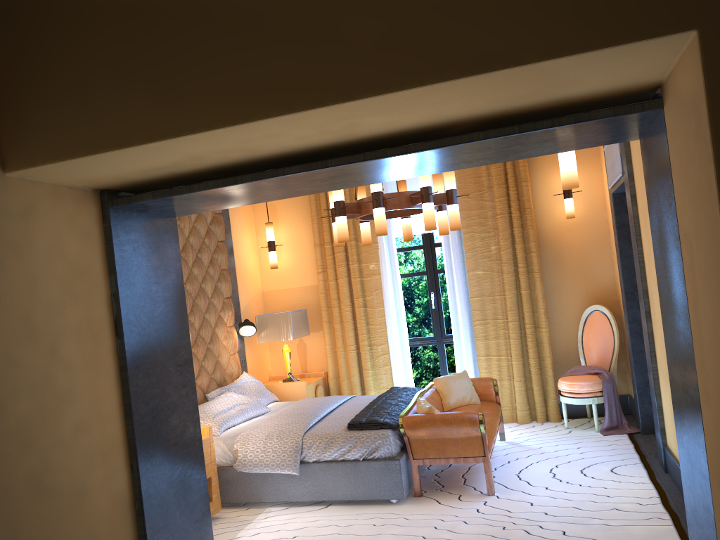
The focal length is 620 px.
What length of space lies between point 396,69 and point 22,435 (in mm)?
1946

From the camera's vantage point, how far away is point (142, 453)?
9.88 feet

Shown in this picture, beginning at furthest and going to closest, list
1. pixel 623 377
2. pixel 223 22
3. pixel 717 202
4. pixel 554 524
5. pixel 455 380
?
pixel 623 377 → pixel 455 380 → pixel 554 524 → pixel 223 22 → pixel 717 202

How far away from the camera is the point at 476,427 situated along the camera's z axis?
4.41 meters

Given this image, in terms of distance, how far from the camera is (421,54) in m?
2.00

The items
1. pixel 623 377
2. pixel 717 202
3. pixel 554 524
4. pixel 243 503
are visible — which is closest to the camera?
pixel 717 202

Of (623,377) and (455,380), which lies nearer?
(455,380)

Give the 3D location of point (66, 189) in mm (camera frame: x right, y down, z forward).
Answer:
(-1311, -418, 2784)

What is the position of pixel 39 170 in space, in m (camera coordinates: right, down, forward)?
(-1.28, -0.45, 2.48)

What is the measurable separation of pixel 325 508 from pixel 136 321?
7.46 ft

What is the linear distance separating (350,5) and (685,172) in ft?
4.12

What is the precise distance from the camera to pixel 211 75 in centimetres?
220

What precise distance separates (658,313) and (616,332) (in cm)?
189

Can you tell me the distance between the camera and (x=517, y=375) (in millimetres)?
6390

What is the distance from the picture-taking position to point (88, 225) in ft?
9.49

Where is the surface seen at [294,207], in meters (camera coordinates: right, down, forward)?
(-0.76, -0.88, 7.27)

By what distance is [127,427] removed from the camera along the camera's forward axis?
2.98 metres

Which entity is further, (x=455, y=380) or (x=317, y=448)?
(x=455, y=380)

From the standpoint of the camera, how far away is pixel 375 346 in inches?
271

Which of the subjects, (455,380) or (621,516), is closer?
(621,516)

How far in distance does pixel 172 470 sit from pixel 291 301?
415cm

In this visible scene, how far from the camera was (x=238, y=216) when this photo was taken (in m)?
7.03

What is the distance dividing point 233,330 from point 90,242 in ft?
11.8
